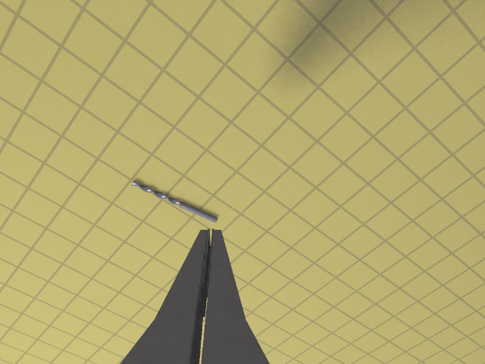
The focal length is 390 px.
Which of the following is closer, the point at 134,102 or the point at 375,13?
the point at 375,13

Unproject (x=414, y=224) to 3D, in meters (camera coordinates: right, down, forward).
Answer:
(0.114, 0.028, 0.257)

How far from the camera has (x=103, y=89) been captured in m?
0.205

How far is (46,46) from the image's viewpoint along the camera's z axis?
0.632 feet

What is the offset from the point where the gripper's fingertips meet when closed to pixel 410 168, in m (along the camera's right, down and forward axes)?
(0.114, -0.032, 0.078)

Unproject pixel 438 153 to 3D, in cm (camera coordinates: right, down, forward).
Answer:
(11.6, -1.7, 22.8)

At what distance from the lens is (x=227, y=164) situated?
23.1cm

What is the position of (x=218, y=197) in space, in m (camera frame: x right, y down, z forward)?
(-0.015, 0.009, 0.243)

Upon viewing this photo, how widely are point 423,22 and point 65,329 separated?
32.5 centimetres

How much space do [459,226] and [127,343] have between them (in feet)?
0.883

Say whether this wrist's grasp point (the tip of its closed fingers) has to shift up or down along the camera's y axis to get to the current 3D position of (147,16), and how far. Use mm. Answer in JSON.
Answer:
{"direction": "up", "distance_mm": 104}

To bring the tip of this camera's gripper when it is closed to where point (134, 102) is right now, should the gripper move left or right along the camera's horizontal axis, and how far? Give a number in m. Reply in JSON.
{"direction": "left", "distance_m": 0.046}

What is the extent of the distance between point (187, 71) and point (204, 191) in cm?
7.4

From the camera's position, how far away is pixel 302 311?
0.302 meters

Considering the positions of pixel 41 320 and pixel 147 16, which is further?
pixel 41 320

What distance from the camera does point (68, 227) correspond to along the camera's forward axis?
0.254m

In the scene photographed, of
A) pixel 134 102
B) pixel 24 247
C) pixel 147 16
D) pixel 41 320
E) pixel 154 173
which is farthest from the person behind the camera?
pixel 41 320

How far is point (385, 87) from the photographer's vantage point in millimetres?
206

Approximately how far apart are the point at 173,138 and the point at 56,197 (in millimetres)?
86

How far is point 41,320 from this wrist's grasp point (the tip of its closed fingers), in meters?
0.224

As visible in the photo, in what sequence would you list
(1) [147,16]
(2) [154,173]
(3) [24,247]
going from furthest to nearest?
(3) [24,247] > (2) [154,173] > (1) [147,16]

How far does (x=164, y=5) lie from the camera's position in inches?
7.22

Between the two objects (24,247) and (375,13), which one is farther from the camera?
(24,247)

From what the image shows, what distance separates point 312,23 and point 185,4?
6.2 cm

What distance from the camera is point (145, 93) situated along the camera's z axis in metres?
0.206

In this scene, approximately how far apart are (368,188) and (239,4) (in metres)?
0.132

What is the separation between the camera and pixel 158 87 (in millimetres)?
205
